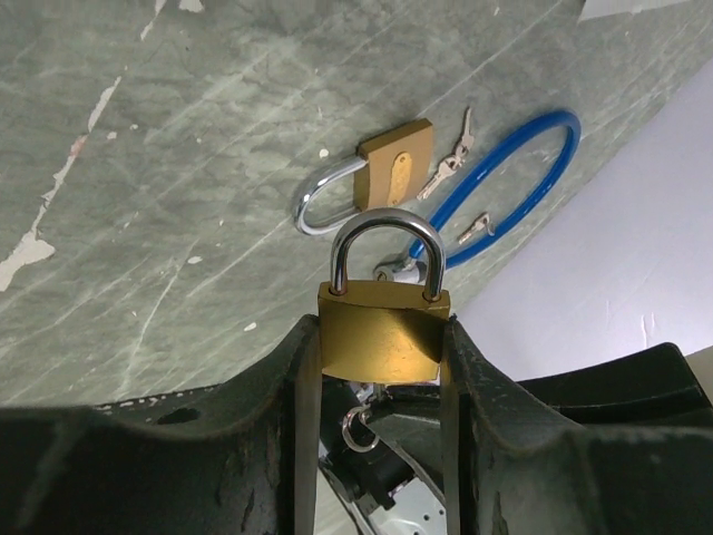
If a function returns true when its first argument is nearer the camera, does `check(the padlock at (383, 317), the key at (449, 164))` return true?
Answer: yes
After turning the picture upside down, would the key at (449, 164) end up nearer the bottom edge than the padlock?
Answer: yes
A time-of-flight sensor at the camera times light round trips. Which gives the shorter round trip: the padlock or the key at (449, 164)?
Answer: the padlock
